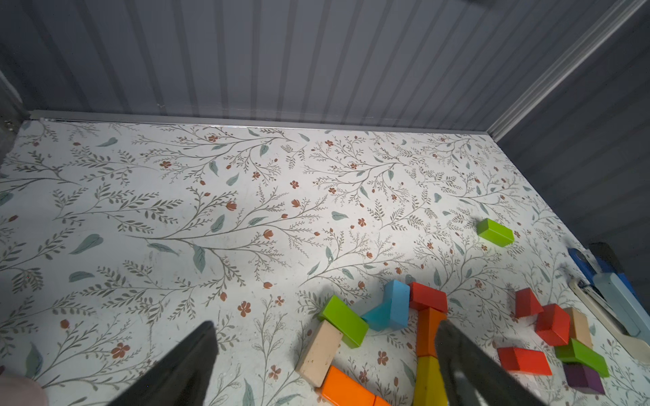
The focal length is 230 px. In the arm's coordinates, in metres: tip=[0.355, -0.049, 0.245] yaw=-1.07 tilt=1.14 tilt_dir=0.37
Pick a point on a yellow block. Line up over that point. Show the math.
Yellow block: at (430, 379)
Spot straight below the gripper: (274, 368)
Error right in the image ~ 0.194 m
Error up in the image ~ -0.012 m
Image right, in the arm's axes = (cos(yaw), sin(yaw)) = (cos(-1.07), sin(-1.07)) = (0.480, -0.877)
Image up, in the arm's axes = (-sin(yaw), cos(yaw)) = (0.877, 0.480)
Move = error right * image right + error up * image up = 0.194 * (0.480, -0.877) + (-0.012) * (0.877, 0.480) = (0.083, -0.176) m
New position = tip + move = (0.355, -0.049) + (0.083, -0.176) = (0.438, -0.225) m
Length of the move = sqrt(0.083**2 + (-0.176)**2) = 0.195 m
Lined up already (within 0.02 m)? 0.195 >= 0.02, so no
